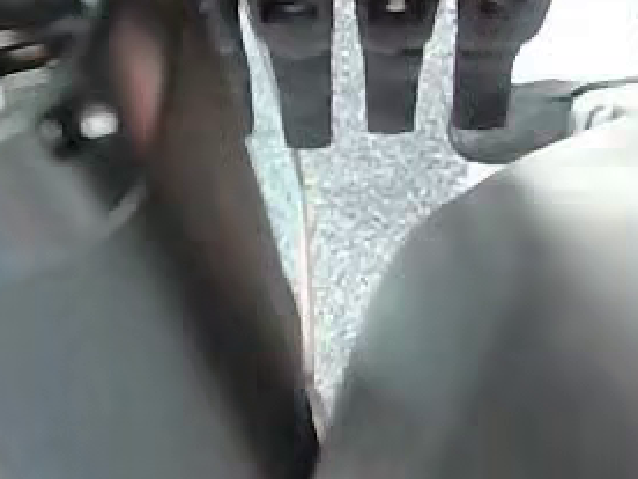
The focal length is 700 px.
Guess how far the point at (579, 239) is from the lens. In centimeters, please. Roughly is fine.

10

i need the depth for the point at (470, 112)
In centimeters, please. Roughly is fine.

16

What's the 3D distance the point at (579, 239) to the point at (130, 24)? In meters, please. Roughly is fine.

0.08

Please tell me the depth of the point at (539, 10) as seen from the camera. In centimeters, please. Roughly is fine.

11

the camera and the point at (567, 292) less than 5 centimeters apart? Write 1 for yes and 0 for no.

0

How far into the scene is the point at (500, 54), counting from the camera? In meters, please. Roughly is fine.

0.13

